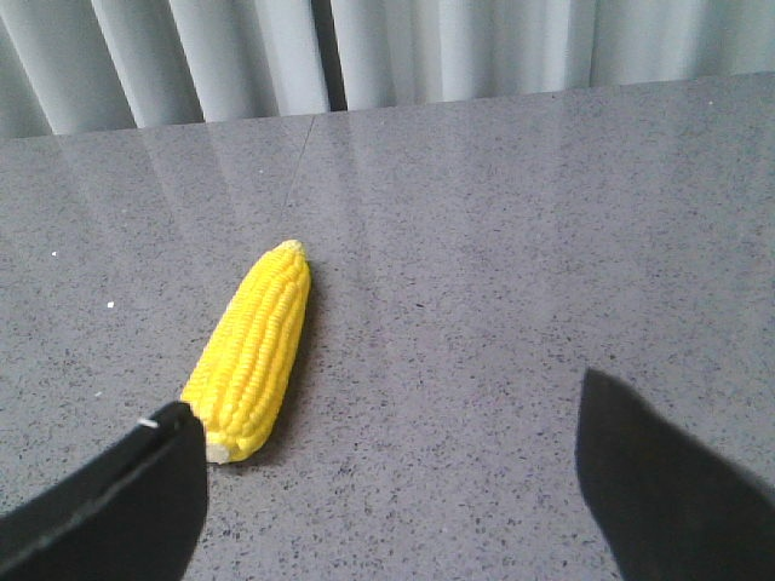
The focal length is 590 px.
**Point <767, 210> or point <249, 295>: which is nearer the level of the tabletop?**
point <767, 210>

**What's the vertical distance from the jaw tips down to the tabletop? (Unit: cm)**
16.9 cm

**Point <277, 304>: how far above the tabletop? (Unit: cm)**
4.1 cm

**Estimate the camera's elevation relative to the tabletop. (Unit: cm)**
26.4 cm

